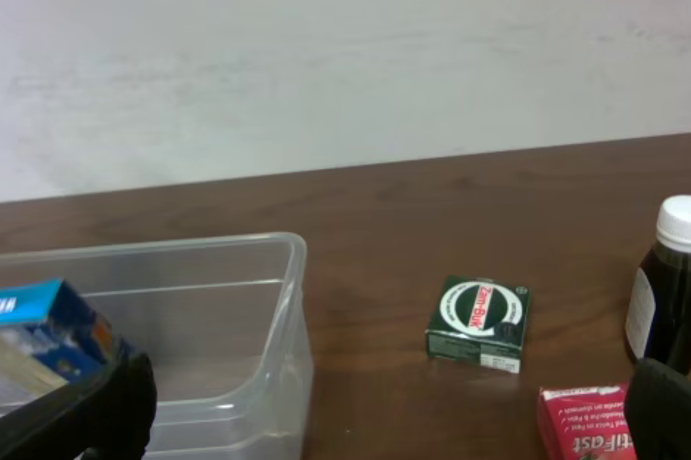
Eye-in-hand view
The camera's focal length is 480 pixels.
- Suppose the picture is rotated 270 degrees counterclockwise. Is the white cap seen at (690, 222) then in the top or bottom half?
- Bottom
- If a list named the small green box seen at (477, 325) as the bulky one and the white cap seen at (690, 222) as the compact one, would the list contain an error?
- No
